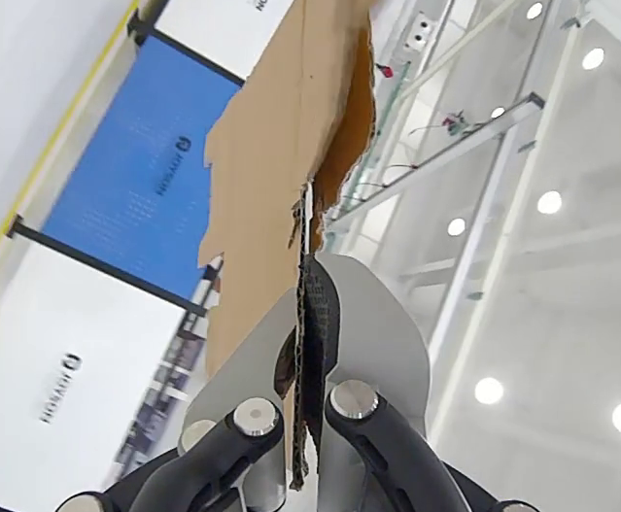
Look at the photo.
From where the picture was taken, the surface at (195, 219) is about 2.80 m away.
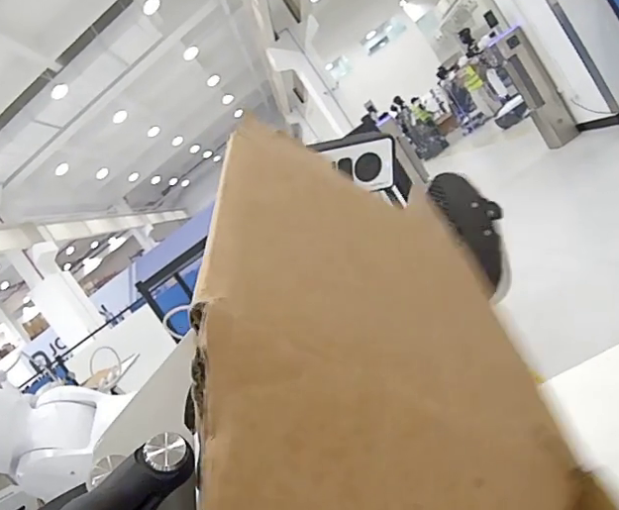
From where the picture was taken, the surface at (24, 216) is about 5.22 m away.
